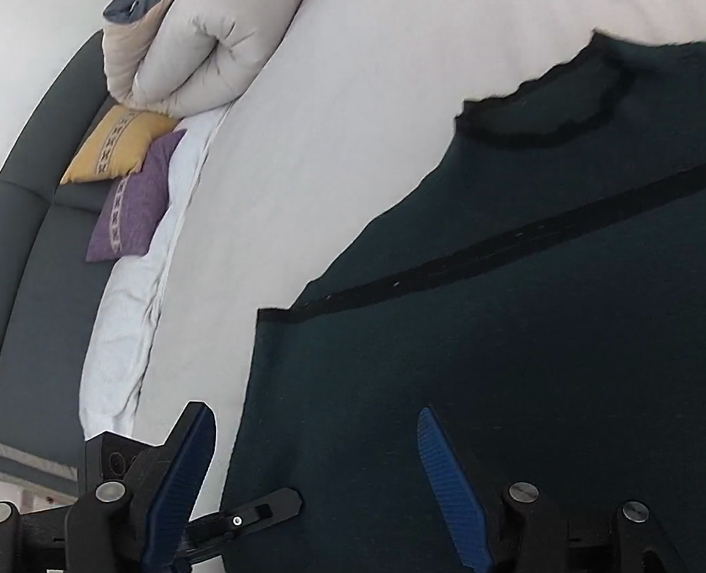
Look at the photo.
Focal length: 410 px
direct distance the neckline at (546,103)–the garment at (625,409) ... 140 mm.
camera-to-spot at pixel (522,500) distance ... 70 mm.
the spot at pixel (350,163) depth ... 329 mm.
nearer of the neckline at (546,103) and the garment at (625,409) ... The garment.
Euclidean the spot at pixel (350,163)–the spot at pixel (470,174) ... 149 mm.
the spot at pixel (291,562) ↔ the spot at pixel (98,180) distance ... 1387 mm.
front-most of the spot at pixel (291,562), the spot at pixel (78,120) ... The spot at pixel (291,562).
